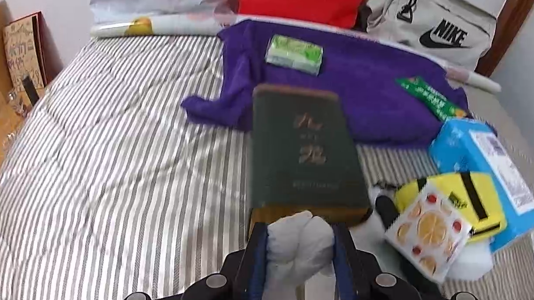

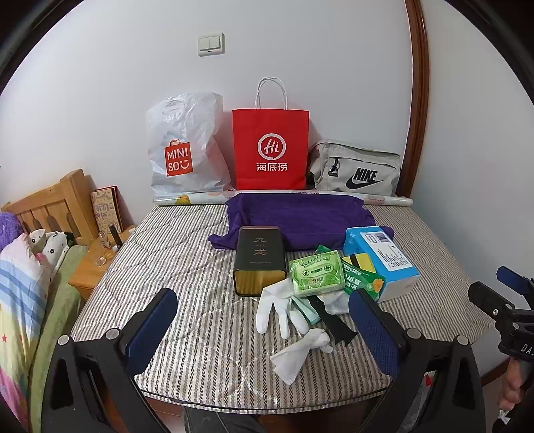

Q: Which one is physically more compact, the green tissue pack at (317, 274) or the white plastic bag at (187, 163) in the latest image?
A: the green tissue pack
